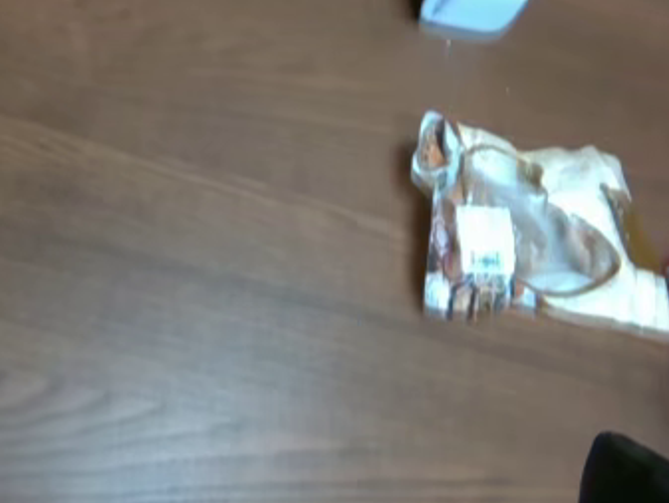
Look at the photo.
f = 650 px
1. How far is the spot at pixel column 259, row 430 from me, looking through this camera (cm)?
38.5
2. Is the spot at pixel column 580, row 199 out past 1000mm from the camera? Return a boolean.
False
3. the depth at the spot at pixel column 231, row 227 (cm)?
43.0
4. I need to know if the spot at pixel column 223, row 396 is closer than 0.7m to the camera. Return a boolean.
True
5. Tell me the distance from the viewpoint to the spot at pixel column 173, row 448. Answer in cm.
36.1
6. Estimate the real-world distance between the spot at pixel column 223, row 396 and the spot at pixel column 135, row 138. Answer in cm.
18.4
